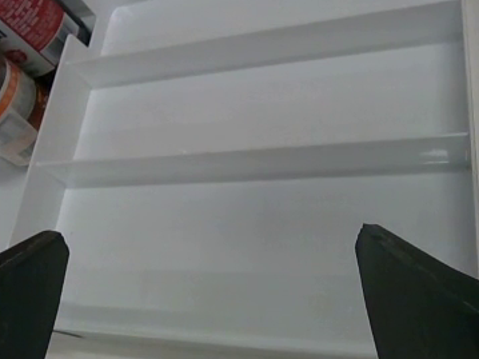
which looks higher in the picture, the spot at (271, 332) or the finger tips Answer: The finger tips are higher in the picture.
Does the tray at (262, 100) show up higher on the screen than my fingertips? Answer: Yes.
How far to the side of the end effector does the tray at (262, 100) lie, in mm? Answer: 28 mm right, roughly.
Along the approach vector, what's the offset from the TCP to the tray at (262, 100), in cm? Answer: I'd say 16.7 cm.
